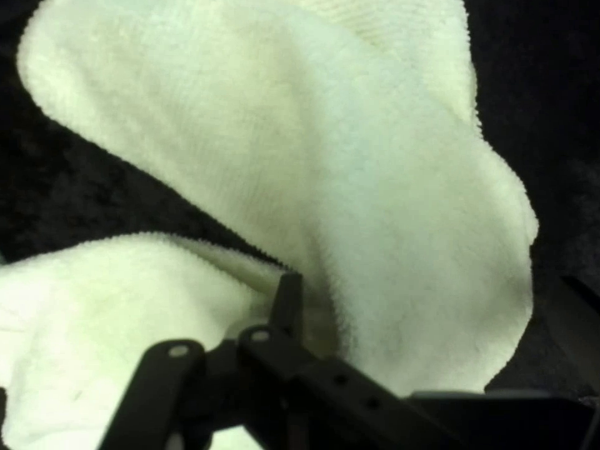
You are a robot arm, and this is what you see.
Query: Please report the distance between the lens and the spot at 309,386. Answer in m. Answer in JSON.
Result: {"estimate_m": 0.089}
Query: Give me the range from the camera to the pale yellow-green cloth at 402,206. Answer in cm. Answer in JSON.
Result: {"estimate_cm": 14.1}
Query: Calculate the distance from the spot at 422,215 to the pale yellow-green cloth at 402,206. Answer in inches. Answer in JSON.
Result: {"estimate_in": 0.3}
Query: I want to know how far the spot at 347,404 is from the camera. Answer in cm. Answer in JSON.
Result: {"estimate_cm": 8.3}
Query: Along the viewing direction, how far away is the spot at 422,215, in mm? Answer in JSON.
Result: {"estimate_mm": 142}
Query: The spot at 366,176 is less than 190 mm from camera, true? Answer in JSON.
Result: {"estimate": true}
